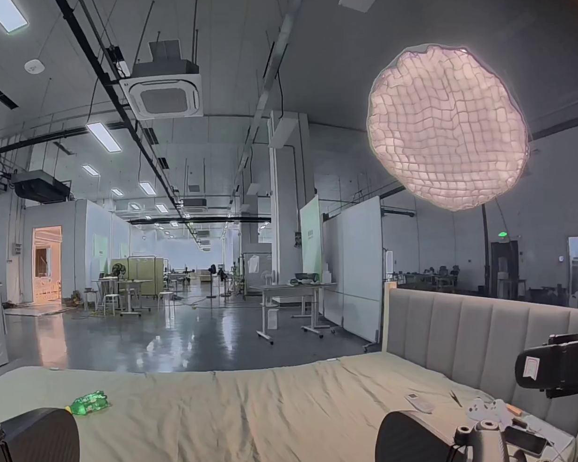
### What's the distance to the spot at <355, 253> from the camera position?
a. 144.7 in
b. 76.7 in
a

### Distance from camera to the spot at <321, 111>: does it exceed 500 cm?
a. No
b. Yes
b

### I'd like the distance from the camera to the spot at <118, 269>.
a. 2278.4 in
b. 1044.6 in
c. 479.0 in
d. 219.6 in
d

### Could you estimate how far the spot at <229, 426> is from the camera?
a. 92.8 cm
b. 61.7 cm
b

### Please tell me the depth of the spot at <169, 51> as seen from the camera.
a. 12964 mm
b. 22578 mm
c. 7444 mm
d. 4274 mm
d

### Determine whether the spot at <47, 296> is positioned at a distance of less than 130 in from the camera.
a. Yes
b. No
b

